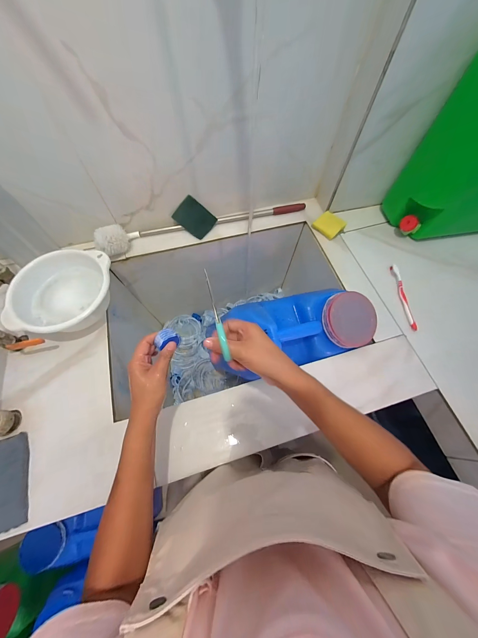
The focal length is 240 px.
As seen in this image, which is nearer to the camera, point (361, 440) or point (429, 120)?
point (361, 440)

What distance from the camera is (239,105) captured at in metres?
0.492

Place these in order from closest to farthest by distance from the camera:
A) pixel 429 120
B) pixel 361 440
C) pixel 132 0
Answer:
pixel 361 440 < pixel 132 0 < pixel 429 120

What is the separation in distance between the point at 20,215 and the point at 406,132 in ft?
2.938

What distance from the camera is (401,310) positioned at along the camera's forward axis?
1.885ft

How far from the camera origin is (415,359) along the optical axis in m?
0.522

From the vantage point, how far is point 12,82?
15.13 inches

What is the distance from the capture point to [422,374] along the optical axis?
516mm

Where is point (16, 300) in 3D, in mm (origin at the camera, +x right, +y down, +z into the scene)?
(-478, -40, 510)

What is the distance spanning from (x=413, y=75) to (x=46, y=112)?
0.679 m

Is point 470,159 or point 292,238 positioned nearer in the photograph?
point 470,159

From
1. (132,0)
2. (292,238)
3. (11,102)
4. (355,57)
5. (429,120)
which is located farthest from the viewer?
(292,238)

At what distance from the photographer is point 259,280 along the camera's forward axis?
36.69 inches

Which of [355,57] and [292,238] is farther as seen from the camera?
[292,238]

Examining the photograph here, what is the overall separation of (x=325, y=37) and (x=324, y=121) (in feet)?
0.432

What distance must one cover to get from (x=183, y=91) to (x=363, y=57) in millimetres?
355

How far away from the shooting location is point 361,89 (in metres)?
0.484

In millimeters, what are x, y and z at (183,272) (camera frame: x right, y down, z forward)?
(-194, -163, 831)

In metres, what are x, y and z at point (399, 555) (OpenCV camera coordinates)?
(0.126, 0.185, 0.185)

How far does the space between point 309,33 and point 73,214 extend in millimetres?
617

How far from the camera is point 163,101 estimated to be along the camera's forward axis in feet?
1.483

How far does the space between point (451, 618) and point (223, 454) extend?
1.168ft

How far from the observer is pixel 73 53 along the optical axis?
1.223ft
